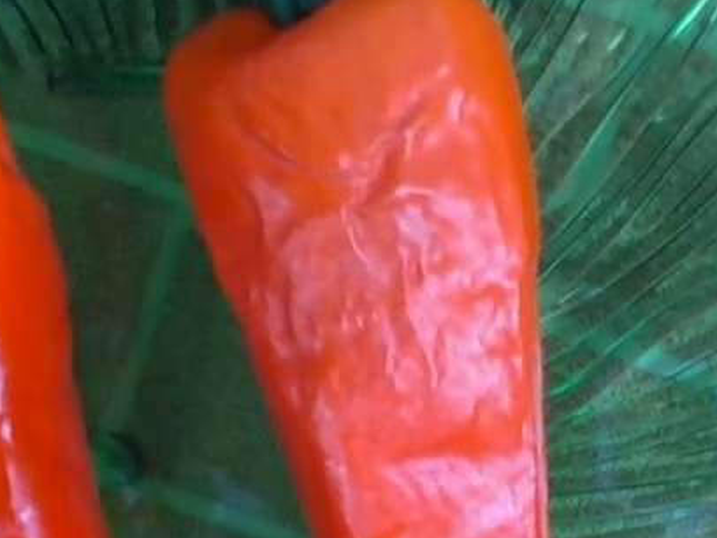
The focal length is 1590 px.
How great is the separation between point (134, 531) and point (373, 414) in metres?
0.062

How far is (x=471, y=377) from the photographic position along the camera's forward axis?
0.173m

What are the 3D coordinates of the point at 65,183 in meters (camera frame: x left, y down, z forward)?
(0.040, -0.012, 0.217)

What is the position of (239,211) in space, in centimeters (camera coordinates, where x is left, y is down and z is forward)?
(1.3, -0.6, 17.3)

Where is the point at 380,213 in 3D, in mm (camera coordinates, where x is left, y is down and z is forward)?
(-2, -6, 170)

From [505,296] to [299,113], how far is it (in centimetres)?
2.9

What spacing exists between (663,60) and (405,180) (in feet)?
0.171

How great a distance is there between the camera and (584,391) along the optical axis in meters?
0.214

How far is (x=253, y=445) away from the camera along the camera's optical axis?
0.217 metres

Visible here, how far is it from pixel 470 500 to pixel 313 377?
0.87 inches

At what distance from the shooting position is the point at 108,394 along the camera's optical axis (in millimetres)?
218

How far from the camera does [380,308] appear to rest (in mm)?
170

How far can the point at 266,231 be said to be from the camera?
0.562 ft

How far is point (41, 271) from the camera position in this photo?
182mm

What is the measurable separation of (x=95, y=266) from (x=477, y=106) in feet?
0.223

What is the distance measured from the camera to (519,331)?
0.174 meters

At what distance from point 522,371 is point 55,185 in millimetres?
76

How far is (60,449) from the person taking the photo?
0.603ft
